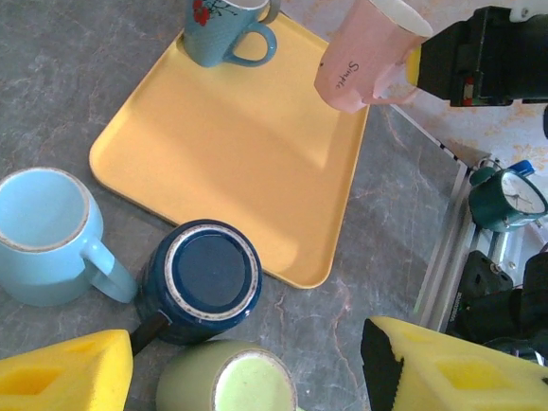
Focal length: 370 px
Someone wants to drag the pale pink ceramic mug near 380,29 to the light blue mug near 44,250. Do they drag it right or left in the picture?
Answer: left
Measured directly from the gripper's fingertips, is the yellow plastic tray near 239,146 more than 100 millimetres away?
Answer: yes
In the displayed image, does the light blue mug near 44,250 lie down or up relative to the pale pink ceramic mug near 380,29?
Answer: down
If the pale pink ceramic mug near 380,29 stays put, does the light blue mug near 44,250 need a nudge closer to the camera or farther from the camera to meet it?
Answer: farther
